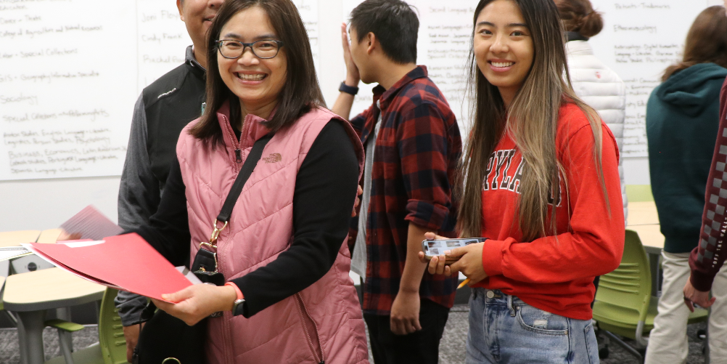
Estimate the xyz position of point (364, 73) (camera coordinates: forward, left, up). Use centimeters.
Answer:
(217, 0, 37)

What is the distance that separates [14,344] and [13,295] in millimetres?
1833

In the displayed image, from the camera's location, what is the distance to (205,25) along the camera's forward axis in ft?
5.15

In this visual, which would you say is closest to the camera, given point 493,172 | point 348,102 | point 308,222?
point 308,222

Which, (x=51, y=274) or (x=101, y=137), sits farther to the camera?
(x=101, y=137)

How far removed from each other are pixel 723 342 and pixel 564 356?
139 centimetres

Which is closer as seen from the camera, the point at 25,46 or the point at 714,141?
the point at 714,141

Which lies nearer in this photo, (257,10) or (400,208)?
(257,10)

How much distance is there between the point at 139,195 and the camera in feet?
5.22

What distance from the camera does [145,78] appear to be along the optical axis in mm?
4204

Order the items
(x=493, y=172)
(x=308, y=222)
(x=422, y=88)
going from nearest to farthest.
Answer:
(x=308, y=222) < (x=493, y=172) < (x=422, y=88)

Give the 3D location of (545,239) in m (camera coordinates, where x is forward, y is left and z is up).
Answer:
(1.28, -0.37, -0.11)

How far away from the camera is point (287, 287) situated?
3.68ft

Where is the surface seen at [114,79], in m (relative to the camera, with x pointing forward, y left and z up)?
(4.19, 1.64, 0.67)

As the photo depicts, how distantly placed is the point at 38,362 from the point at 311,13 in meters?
2.78

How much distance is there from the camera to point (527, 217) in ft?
4.32

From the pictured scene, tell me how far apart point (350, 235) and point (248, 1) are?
3.61 ft

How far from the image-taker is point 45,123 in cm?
416

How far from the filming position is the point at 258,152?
48.1 inches

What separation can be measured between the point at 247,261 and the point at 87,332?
3491 millimetres

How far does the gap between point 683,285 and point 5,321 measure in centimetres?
407

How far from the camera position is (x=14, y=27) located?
409cm

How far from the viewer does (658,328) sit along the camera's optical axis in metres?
2.39
